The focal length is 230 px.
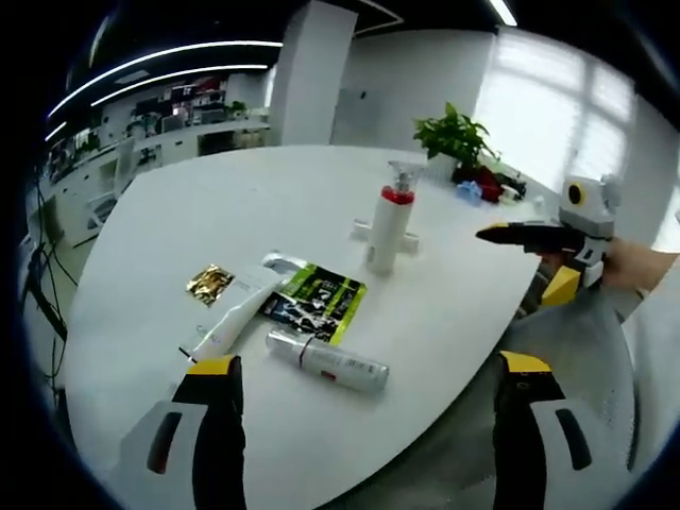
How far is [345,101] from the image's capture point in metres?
2.785

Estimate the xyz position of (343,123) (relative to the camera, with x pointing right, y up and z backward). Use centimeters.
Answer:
(-28.2, 212.4, -299.0)

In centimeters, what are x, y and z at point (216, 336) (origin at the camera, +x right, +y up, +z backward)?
(-14.5, -7.4, -18.0)

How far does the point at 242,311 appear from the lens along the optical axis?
21.5cm

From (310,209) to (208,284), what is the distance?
279 mm

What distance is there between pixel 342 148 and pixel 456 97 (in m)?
1.759

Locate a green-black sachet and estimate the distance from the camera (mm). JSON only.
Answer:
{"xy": [316, 302], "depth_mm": 275}

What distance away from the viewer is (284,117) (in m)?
2.119

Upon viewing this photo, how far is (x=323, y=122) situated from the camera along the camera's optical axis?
2507 millimetres

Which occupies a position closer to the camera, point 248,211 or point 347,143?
point 248,211

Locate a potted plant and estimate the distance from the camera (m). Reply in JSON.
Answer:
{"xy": [455, 132], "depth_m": 0.853}

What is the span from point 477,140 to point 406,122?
1.914 metres

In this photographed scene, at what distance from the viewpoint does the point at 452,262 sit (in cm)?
41.3

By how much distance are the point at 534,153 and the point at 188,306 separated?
250.6 centimetres

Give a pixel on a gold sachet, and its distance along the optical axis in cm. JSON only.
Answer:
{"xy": [208, 283], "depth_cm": 26.0}

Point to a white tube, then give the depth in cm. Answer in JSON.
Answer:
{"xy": [227, 320], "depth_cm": 19.8}

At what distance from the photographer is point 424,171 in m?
1.038

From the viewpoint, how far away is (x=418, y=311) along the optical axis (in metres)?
0.299

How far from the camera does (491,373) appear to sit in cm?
23.7

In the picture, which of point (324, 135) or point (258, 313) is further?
point (324, 135)

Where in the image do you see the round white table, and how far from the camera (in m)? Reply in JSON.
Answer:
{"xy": [191, 203], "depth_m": 0.415}

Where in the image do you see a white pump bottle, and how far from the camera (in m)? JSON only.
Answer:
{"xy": [387, 227], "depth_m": 0.296}

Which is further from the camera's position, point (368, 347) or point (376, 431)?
point (368, 347)
